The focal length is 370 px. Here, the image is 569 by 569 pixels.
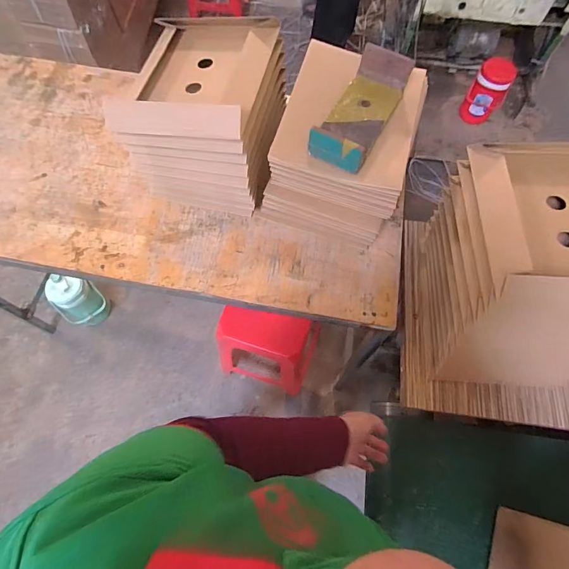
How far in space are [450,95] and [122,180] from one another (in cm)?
190.4

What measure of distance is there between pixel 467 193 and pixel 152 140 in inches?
22.06

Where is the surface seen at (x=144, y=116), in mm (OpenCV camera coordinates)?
(-234, -281, 614)

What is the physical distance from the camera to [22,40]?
152.2 cm

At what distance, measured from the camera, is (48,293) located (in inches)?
51.44

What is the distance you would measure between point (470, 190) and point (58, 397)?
4.984ft

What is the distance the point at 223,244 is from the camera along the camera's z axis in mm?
800

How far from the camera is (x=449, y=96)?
2.017 metres

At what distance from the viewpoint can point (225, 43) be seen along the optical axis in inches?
27.34

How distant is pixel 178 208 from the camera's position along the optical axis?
836 mm

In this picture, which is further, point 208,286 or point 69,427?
point 69,427

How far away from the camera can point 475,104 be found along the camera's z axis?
1752 millimetres

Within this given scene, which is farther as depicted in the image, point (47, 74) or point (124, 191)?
point (47, 74)

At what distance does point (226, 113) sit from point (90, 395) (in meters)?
1.270

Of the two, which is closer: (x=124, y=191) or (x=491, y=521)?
(x=491, y=521)

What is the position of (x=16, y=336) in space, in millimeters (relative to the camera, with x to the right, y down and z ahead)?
(-1063, 207, 1457)

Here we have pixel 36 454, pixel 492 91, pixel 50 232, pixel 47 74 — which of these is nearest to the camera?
pixel 50 232

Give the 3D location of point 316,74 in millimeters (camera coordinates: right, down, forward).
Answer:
(61, -400, 700)

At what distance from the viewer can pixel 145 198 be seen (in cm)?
84.7

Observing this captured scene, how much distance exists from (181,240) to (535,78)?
77.14 inches

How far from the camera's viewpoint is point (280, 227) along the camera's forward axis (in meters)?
0.816

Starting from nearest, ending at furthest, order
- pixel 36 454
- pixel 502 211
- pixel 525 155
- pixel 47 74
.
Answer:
1. pixel 502 211
2. pixel 525 155
3. pixel 47 74
4. pixel 36 454

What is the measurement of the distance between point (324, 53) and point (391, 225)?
1.220ft
